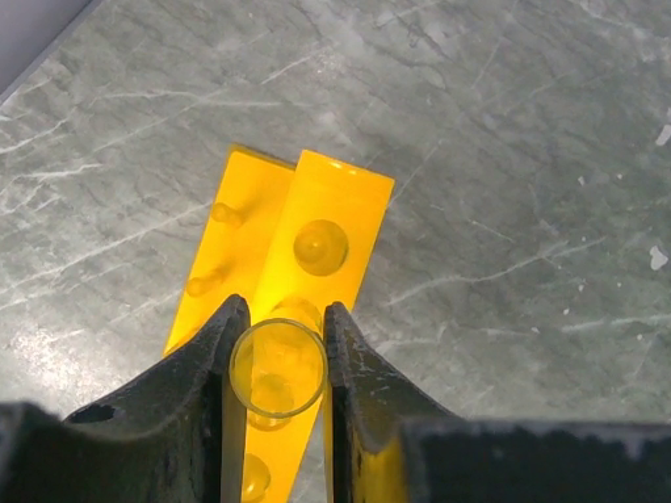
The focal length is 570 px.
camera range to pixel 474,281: 13 in
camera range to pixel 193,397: 3 in
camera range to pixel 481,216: 13 in
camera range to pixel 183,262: 12 in
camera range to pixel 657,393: 13 in
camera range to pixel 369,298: 12 in
